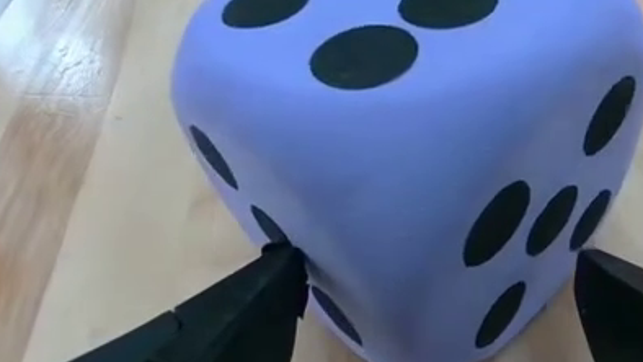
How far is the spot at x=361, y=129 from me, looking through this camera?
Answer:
7.3 cm
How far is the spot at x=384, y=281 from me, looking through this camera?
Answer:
8.3 cm
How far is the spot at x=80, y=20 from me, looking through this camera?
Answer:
31.3 cm
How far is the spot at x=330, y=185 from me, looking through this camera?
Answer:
7.6 cm
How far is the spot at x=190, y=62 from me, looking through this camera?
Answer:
9.5 cm
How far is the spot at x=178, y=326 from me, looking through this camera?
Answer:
7.4 cm
